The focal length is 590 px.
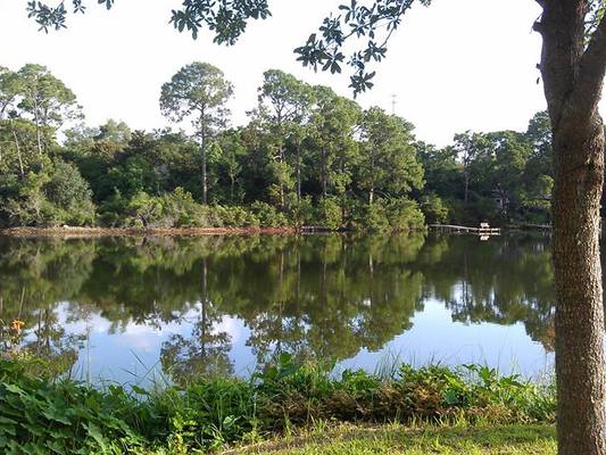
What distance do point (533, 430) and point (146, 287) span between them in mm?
10559

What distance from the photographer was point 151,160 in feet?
115

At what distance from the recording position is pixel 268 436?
3158 mm

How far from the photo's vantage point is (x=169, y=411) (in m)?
3.17

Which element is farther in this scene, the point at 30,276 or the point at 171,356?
the point at 30,276

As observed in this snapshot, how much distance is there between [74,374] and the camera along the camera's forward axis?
517 centimetres

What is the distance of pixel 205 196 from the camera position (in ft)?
109

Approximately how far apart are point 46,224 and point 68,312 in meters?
20.8

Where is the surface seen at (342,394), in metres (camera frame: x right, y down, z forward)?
(0.24, 0.98, 3.47)

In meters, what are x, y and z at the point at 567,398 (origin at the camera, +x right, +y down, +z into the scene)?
(0.88, 0.57, 1.91)

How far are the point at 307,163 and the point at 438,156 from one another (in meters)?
10.2

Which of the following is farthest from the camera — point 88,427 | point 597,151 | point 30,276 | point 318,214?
point 318,214

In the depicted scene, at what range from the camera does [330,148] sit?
110 feet

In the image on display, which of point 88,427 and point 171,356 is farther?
point 171,356

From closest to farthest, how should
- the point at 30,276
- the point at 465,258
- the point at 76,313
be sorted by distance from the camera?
1. the point at 76,313
2. the point at 30,276
3. the point at 465,258

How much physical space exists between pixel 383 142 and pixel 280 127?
6.13 meters

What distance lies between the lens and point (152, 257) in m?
18.5

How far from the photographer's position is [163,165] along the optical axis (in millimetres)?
35724

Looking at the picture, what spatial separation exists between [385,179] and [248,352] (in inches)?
1130

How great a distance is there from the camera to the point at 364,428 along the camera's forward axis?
10.5 ft

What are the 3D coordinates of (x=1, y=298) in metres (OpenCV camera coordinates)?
(-5.36, 1.27, 10.93)

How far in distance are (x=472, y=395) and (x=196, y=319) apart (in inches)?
265

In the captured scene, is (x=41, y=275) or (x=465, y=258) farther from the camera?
(x=465, y=258)
